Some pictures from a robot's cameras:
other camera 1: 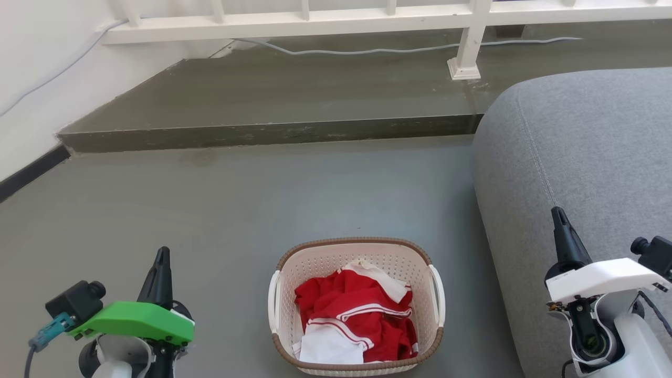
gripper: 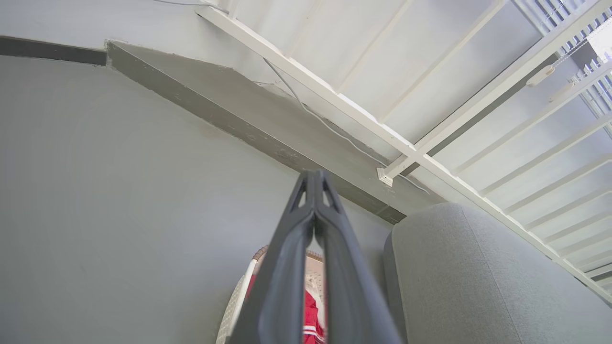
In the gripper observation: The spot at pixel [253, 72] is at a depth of 34.7 inches.
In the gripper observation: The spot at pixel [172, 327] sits 14.6 inches from the camera.
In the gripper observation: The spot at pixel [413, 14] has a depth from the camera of 30.8 inches.
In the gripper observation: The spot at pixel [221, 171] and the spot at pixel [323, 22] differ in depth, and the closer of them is the spot at pixel [221, 171].
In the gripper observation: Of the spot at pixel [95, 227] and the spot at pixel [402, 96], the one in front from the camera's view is the spot at pixel [95, 227].
